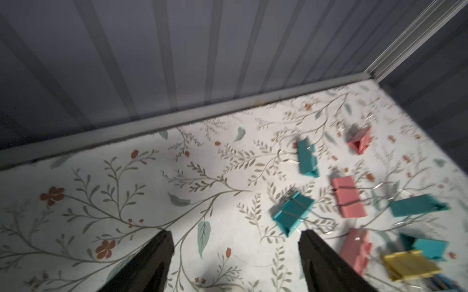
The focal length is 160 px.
(1) Direction check: does moving the teal clip at <423, 204> to the blue clip at <295, 210> mean going left or right in the image?
Solution: left
(2) left or right: which way does the blue clip at <295, 210> go to reach the pale yellow binder clip at <408, 266>?
Solution: right
(3) with the pale yellow binder clip at <408, 266> as reference, is the blue clip at <295, 210> up or down in the image
Solution: up
